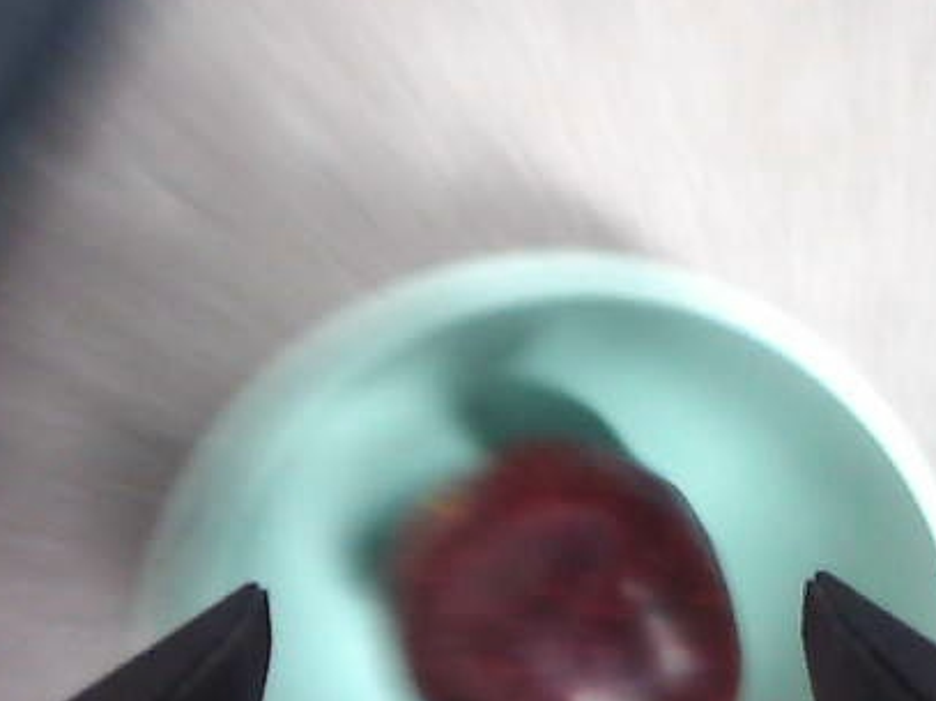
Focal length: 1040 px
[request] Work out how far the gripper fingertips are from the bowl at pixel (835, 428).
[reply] Roughly 0.060 m.
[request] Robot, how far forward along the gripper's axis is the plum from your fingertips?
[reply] Approx. 0.018 m.
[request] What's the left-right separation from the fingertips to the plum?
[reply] I'd say 0.003 m right.
